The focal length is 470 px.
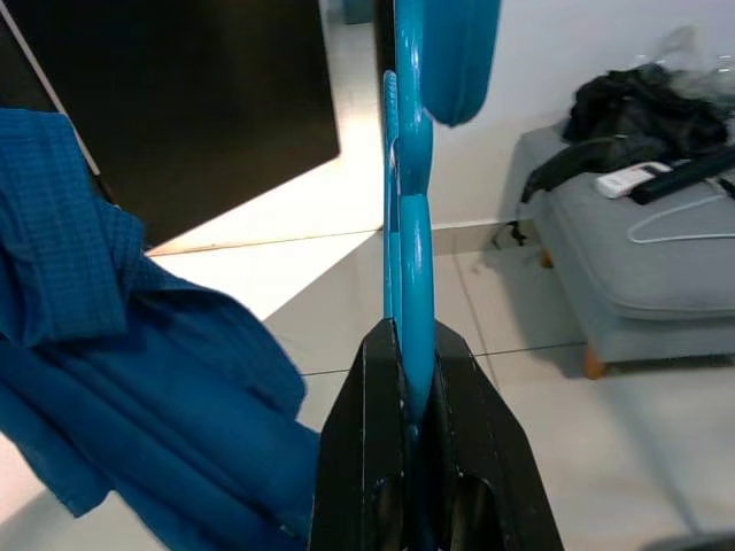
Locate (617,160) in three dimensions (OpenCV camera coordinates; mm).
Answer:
(430, -189, 796)

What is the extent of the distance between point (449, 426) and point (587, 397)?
922 mm

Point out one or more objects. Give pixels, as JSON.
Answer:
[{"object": "hanger", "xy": [410, 207]}]

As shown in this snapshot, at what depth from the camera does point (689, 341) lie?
74.7 cm

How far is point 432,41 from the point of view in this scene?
79mm

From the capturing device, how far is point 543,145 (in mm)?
920

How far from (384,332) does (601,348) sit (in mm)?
781

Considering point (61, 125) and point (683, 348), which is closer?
point (61, 125)

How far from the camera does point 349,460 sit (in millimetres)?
66

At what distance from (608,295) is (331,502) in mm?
739

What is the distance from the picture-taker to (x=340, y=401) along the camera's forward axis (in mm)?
77

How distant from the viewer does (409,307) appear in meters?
0.08

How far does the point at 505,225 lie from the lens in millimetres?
1146

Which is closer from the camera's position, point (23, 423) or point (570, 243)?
point (23, 423)

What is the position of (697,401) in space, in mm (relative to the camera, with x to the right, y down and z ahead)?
(602, 235, 846)

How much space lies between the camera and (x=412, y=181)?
0.09m

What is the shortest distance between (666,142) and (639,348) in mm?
350

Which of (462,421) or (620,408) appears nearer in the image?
(462,421)
